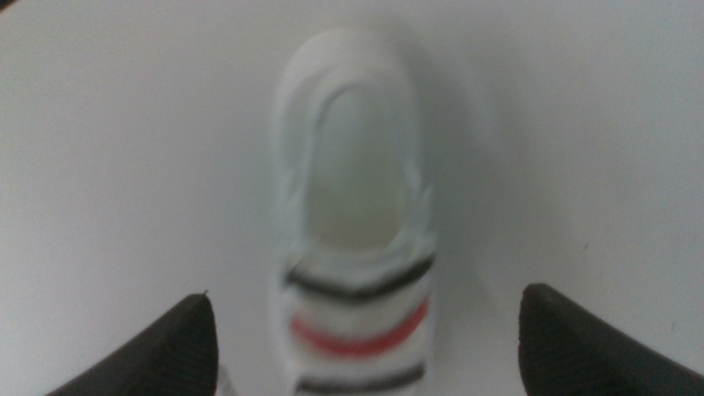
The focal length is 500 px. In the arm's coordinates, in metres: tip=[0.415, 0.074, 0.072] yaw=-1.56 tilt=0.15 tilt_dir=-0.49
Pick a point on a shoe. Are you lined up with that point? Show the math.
Shoe: pixel (353, 296)
Where the gripper would land: (356, 247)
Gap right in the picture ≈ -0.002 m
Gap up in the picture ≈ -0.014 m
Picture right, in the arm's axes = (cos(yaw), sin(yaw)) = (cos(-1.56), sin(-1.56)) = (0.011, -1.000)
Picture up, in the arm's axes = (-sin(yaw), cos(yaw)) = (1.000, 0.011)
Move = gap right * picture right + gap up * picture up = -0.002 * (0.011, -1.000) + (-0.014) * (1.000, 0.011) = (-0.014, 0.002) m
Goal = tip + move = (0.415, 0.074) + (-0.014, 0.002) = (0.401, 0.076) m
Distance to move = sqrt((-0.014)^2 + 0.002^2) = 0.014 m
Lined up (within 0.02 m)? 0.014 < 0.02, so yes
